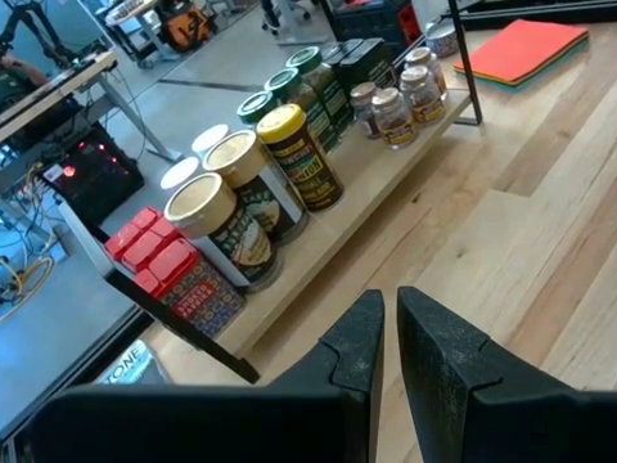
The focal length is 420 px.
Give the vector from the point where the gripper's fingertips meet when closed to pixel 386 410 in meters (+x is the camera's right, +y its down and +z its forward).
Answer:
(0.041, 0.121, 0.213)

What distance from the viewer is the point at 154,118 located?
13.288 feet

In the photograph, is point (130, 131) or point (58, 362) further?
point (130, 131)

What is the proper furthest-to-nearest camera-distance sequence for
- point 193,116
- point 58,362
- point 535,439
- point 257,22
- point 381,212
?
point 257,22 → point 193,116 → point 58,362 → point 381,212 → point 535,439

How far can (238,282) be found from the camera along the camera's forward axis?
15.75 inches

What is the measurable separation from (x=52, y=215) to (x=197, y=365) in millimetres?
3331

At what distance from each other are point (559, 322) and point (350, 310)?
0.927ft

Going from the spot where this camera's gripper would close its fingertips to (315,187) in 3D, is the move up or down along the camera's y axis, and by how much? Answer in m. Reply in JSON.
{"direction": "up", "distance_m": 0.067}

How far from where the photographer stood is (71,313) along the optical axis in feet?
8.028

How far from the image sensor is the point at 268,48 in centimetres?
392.3

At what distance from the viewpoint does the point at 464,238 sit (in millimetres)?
396

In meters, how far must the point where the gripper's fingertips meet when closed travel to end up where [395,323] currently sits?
0.277

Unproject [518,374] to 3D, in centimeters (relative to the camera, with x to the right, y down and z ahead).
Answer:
(3.1, 2.1, 5.9)

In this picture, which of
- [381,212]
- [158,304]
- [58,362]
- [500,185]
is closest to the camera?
[158,304]

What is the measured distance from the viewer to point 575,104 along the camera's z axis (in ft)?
1.465

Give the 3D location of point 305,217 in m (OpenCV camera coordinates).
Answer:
(-0.002, -0.015, 0.454)

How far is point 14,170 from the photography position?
293.3 centimetres

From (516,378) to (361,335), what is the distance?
0.028 metres

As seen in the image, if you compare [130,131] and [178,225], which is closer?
[178,225]

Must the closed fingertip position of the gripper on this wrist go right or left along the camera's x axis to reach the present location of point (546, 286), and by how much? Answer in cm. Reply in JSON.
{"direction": "right", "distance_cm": 17.5}

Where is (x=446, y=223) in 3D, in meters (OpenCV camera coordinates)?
(0.143, -0.009, 0.420)

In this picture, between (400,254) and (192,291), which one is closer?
(192,291)

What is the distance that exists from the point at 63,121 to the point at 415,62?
9.932 ft

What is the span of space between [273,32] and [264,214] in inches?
164.66

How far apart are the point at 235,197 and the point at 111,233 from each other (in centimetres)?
276.9

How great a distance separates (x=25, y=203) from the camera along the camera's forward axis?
3192mm

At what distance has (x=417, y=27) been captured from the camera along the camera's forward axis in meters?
2.316
